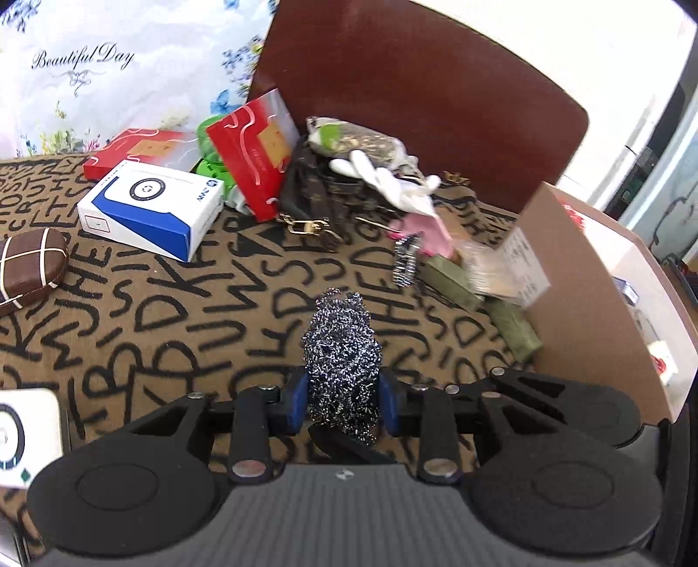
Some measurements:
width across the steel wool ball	3.2 cm
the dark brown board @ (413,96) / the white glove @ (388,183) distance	13.7 cm
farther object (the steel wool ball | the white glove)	The white glove
